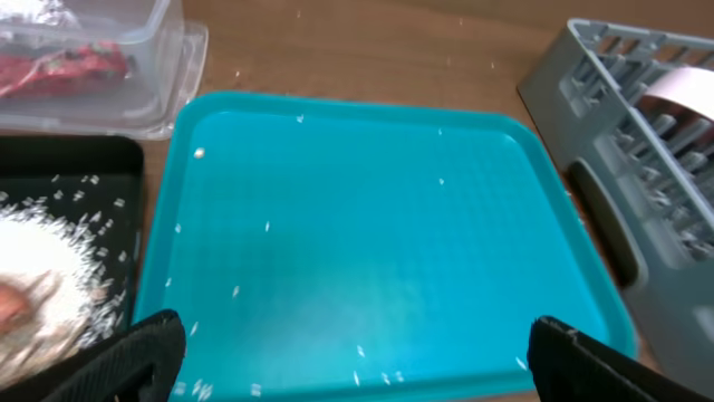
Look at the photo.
| which farther the surface at <299, 83> or the surface at <232, 183> | the surface at <299, 83> |
| closer: the surface at <513, 288> or the surface at <115, 298> | the surface at <115, 298> |
| camera proximity the surface at <415, 59> vs the surface at <128, 341> | the surface at <128, 341> |
| the surface at <328, 48> distance from viewpoint | 19.0 inches |
